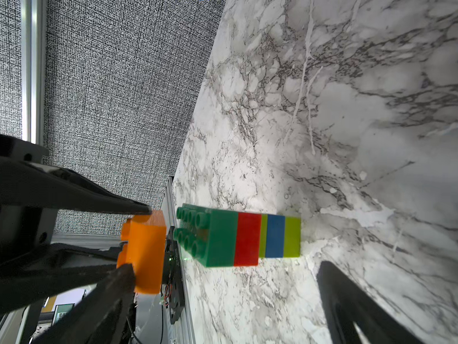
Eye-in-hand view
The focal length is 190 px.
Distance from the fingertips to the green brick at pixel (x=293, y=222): 0.092 m.
